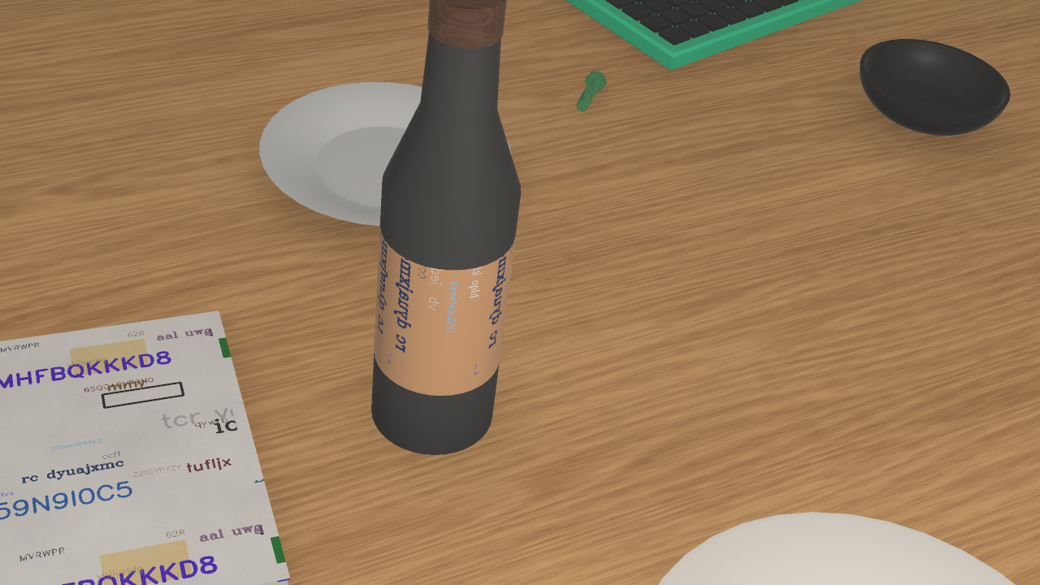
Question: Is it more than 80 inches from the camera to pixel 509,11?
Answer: No

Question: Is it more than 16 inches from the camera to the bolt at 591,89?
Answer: Yes

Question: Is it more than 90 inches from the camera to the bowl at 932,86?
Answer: No

